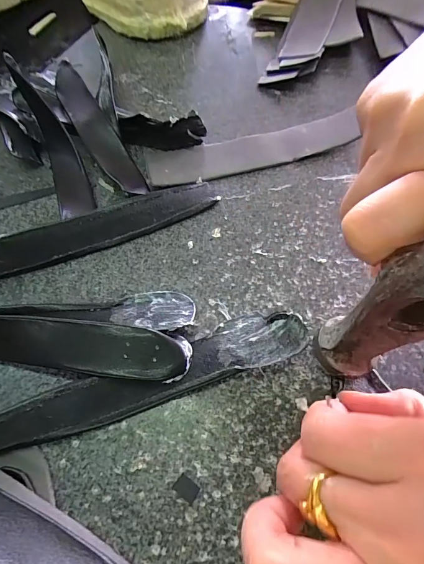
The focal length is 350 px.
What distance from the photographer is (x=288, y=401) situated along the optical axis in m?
0.168

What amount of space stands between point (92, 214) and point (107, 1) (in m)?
0.293

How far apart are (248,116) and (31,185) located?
17.6 cm

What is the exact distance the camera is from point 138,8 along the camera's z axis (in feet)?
1.124

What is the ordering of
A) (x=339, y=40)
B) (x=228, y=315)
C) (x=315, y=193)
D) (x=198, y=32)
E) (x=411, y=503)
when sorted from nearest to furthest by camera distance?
(x=411, y=503)
(x=228, y=315)
(x=315, y=193)
(x=339, y=40)
(x=198, y=32)

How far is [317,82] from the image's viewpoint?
303 millimetres

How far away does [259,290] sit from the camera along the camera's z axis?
200 mm

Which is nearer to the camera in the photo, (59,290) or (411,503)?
(411,503)

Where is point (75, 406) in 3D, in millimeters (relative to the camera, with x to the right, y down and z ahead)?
(-65, 60, 164)

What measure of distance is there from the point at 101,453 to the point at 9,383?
0.064m

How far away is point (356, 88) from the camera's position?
292 millimetres

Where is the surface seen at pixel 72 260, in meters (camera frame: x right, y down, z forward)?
(-0.088, -0.013, 0.219)

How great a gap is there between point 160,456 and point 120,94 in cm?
29.6

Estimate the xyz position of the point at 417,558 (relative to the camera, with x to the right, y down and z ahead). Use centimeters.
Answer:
(5.3, 7.1, 8.8)

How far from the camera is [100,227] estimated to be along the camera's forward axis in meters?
0.218

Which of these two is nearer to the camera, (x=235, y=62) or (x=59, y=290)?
(x=59, y=290)

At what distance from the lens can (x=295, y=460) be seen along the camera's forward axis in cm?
12.6

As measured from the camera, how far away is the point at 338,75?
1.013 feet

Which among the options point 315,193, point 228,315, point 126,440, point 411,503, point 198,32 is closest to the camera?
point 411,503

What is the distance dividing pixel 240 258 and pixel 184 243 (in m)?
0.038

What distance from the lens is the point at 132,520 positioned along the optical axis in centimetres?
14.7

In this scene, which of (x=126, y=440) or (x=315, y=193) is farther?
(x=315, y=193)

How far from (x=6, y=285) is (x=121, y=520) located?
0.487 ft
